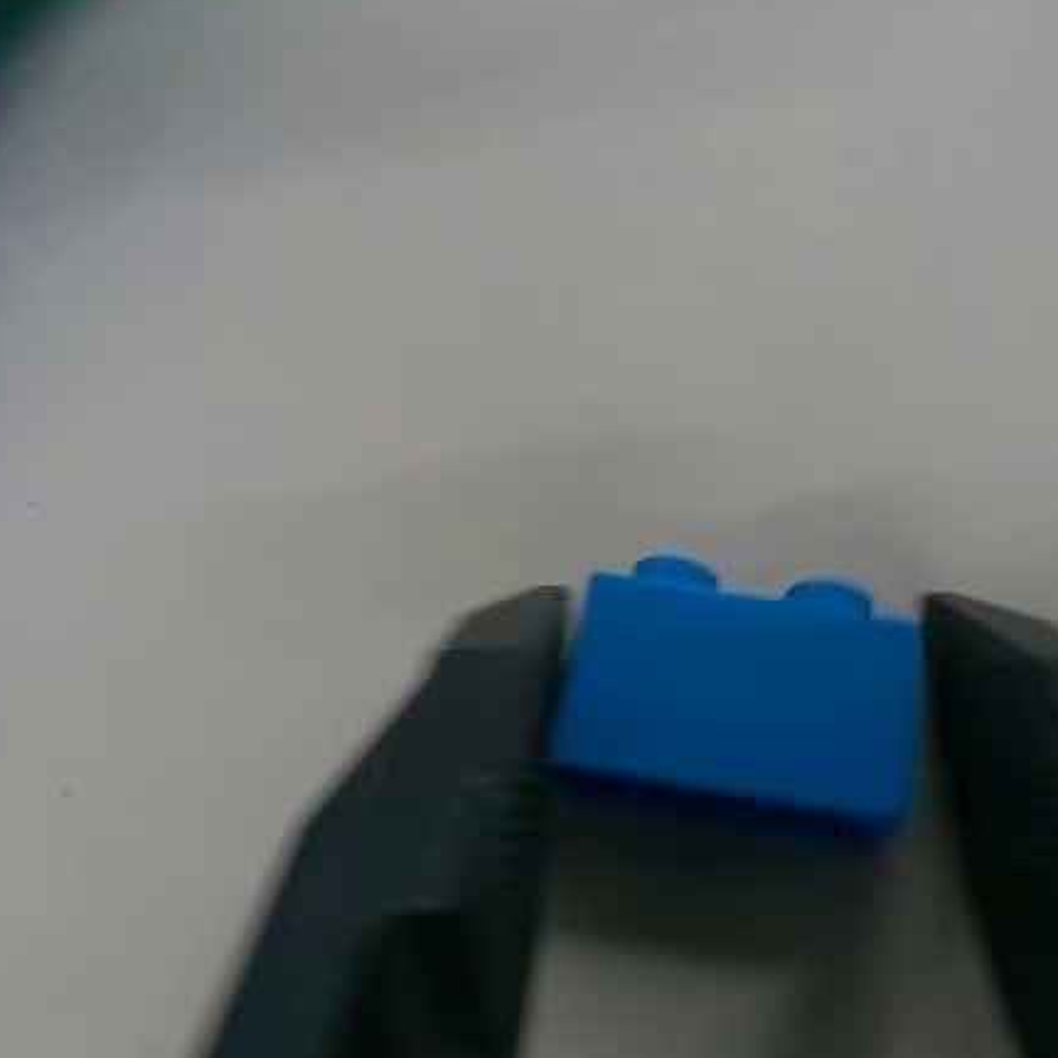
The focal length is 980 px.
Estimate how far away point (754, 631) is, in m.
0.092
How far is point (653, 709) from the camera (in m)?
0.088
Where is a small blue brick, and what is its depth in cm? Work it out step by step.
Location: (739, 700)
Opposite edges: (568, 651), (916, 720)
Apparent size = √((916 - 568)² + (720 - 651)²) = 355 px
Real size ≈ 3.2 cm
Depth = focal length × real size / apparent size = 980 × 3.2 / 355 = 8.8 cm
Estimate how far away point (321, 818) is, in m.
0.068
